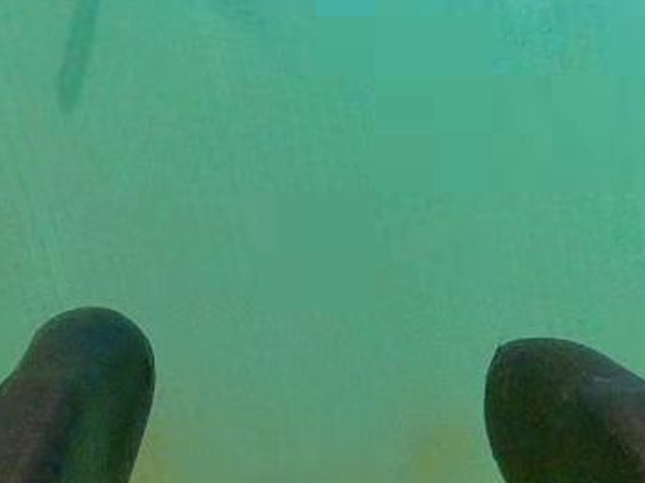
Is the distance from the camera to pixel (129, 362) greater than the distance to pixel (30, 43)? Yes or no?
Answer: no
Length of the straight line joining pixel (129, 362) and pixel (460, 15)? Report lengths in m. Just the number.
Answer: 0.094
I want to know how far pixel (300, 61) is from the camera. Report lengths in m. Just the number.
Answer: 0.148
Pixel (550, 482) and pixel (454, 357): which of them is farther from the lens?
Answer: pixel (454, 357)
